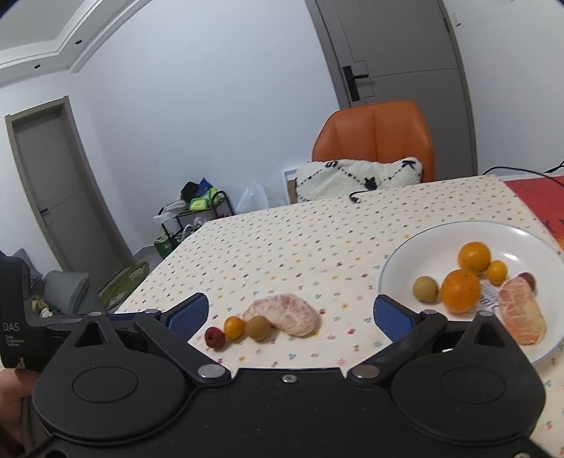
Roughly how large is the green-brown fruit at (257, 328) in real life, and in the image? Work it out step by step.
Actual size ≈ 2.6 cm
Edge pixels: (250, 319), (266, 338)
Size in pixels = sqrt((266 - 250)^2 + (338 - 319)^2) = 25 px
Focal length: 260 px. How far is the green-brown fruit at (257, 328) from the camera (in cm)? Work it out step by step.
Depth = focal length * actual size / size in pixels = 260 * 2.6 / 25 = 27.0 cm
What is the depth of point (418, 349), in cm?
6.5
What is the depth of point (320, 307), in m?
0.291
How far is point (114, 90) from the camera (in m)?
1.810
